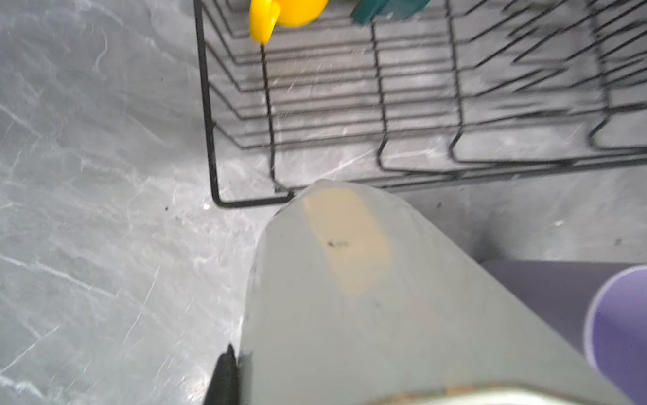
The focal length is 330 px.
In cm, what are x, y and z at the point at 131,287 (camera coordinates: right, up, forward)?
(-18.5, -7.8, 28.8)

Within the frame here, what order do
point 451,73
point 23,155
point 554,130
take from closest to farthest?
point 23,155 → point 451,73 → point 554,130

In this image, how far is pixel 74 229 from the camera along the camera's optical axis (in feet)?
0.900

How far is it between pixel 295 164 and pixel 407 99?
133mm

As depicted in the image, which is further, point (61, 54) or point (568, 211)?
point (568, 211)

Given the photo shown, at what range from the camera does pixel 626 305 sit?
291 millimetres

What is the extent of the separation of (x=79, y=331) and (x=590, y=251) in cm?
52.1

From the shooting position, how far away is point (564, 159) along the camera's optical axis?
0.399 metres

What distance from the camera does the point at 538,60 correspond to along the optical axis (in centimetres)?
40.1

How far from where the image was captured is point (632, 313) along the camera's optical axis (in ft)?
0.951

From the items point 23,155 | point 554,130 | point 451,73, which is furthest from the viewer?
point 554,130

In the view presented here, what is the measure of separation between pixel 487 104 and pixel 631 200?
0.178 metres

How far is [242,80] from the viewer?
0.318 meters

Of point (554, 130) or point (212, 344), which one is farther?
point (554, 130)

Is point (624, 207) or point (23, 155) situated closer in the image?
point (23, 155)

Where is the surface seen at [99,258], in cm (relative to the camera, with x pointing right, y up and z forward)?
(-21.6, -5.2, 28.0)

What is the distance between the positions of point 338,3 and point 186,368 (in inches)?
14.78

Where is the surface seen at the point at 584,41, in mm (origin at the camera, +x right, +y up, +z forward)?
(272, 163, 416)

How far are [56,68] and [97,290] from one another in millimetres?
212

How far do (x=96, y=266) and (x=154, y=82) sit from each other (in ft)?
0.588

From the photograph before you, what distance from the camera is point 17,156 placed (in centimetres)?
26.2

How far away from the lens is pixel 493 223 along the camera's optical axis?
0.383 metres

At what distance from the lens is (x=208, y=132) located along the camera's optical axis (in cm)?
19.7
